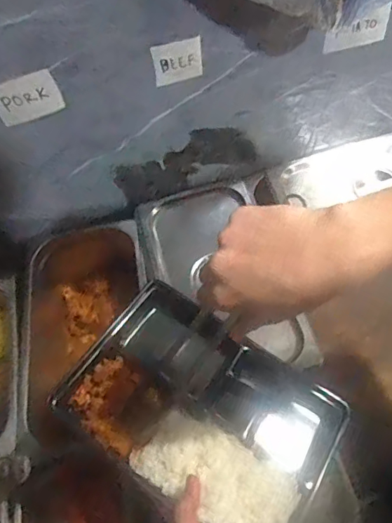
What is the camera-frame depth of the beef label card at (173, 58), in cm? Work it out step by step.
Edge pixels: (153, 67), (201, 55)
Physical size parallel to the image plane ~ 5.9 cm
Size in pixels = sqrt((201 - 153)**2 + (67 - 55)**2) = 49 px
Focal length ~ 490 px
Distance from the camera = focal length * physical size / size in pixels = 490 * 5.9 / 49 = 59.0 cm
